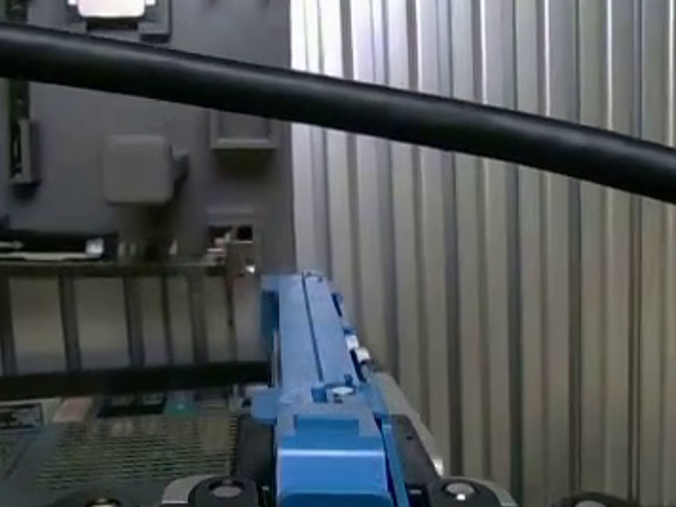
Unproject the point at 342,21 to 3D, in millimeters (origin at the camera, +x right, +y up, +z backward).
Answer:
(2, 139, -447)

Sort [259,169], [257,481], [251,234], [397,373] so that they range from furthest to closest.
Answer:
1. [397,373]
2. [259,169]
3. [251,234]
4. [257,481]

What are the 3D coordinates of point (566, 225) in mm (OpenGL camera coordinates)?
(143, 18, -485)

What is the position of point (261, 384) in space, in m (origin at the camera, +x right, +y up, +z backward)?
(-0.047, -0.078, -0.447)

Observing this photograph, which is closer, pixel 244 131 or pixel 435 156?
pixel 244 131

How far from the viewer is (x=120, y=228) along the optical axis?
1.408 feet

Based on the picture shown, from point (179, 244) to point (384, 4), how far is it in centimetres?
19.0

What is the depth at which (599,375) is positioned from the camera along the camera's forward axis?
501mm

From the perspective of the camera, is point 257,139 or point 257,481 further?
point 257,139

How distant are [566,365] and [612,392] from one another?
0.037 m

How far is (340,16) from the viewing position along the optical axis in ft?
1.464

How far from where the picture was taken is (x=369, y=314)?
474 millimetres

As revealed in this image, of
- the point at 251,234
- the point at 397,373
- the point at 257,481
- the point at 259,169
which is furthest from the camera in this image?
the point at 397,373

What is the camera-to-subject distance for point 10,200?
0.418 metres

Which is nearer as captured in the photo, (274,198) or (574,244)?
(274,198)

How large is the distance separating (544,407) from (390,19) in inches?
10.46

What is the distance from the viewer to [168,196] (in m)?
0.303

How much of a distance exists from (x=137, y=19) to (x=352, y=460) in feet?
1.175

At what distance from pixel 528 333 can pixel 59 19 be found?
0.344 meters

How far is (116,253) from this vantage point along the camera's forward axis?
0.370 metres

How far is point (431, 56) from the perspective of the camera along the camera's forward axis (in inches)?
18.00

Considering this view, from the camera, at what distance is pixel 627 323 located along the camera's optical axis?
1.637ft

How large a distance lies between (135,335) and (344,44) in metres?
0.218
